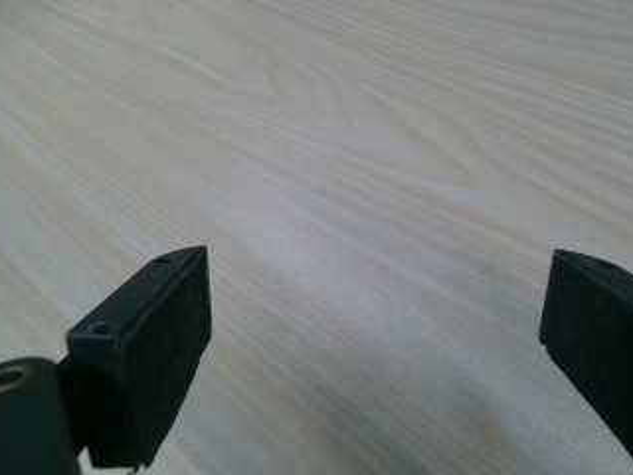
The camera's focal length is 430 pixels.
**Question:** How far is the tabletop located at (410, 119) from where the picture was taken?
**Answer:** 0.186m.

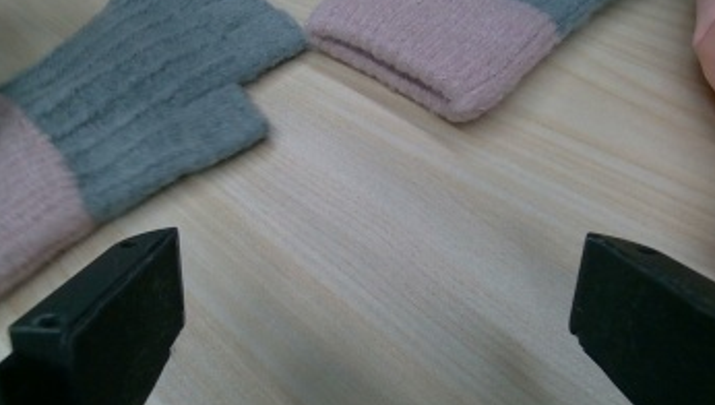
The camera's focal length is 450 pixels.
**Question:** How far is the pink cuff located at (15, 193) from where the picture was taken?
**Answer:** 0.149m.

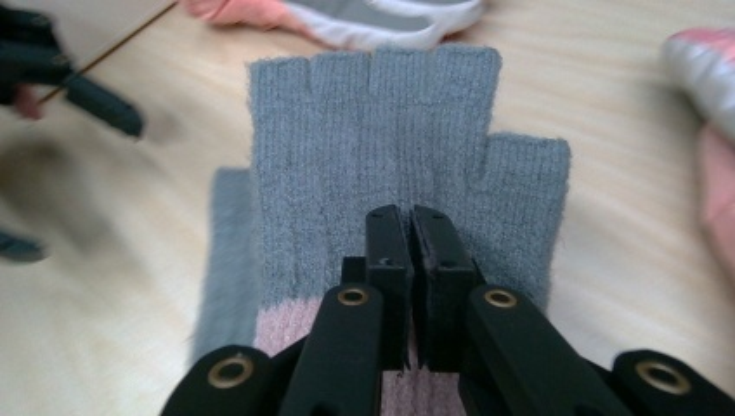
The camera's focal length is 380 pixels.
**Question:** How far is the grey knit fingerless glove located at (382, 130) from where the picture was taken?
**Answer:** 0.126m.

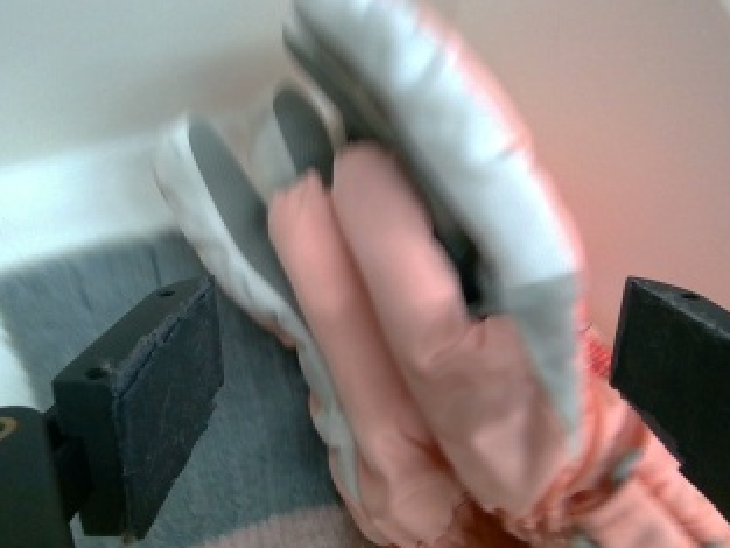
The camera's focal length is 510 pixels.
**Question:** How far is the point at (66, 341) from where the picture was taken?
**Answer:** 0.187m.

